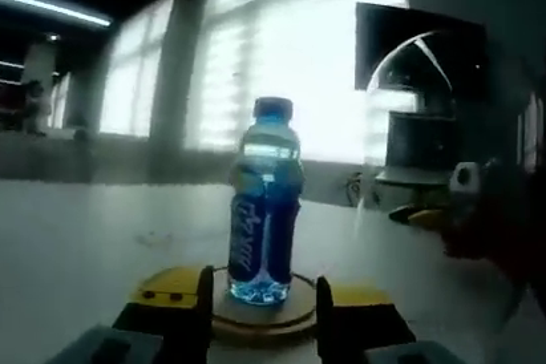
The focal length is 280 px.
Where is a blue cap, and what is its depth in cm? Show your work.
Position in the image: (267, 108)
Edges: (253, 105), (292, 110)
Size in the image = √((292 − 253)² + (110 − 105)²) = 39 px
Physical size ≈ 3.9 cm
Depth = focal length × physical size ÷ size in the image = 280 × 3.9 ÷ 39 = 28.0 cm
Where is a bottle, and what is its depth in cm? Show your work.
Position in the image: (267, 168)
Edges: (233, 200), (298, 202)
Size in the image = √((298 − 233)² + (202 − 200)²) = 65 px
Physical size ≈ 6.3 cm
Depth = focal length × physical size ÷ size in the image = 280 × 6.3 ÷ 65 = 27.1 cm
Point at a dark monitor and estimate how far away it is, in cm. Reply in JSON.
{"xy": [383, 28], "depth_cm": 98.7}
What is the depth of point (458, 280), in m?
0.327
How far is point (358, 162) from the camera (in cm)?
146.6
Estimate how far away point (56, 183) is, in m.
0.769
